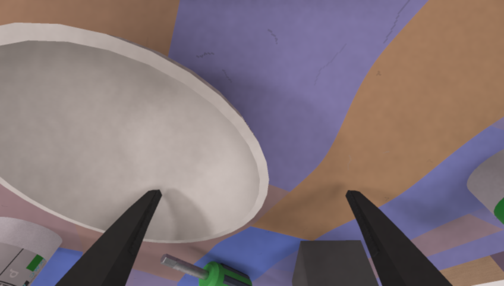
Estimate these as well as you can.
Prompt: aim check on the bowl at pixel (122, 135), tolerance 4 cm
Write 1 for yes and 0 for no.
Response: 0

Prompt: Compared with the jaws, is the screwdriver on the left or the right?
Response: I'd say left.

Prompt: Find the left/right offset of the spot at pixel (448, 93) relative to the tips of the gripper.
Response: It comes to 6.9 cm to the right.

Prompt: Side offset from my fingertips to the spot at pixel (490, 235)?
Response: 16.6 cm to the right to line up with the spot at pixel (490, 235).

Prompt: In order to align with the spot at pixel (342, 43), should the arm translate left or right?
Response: Right, that's it.

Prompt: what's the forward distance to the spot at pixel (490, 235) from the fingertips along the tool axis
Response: That'd be 0.8 cm.

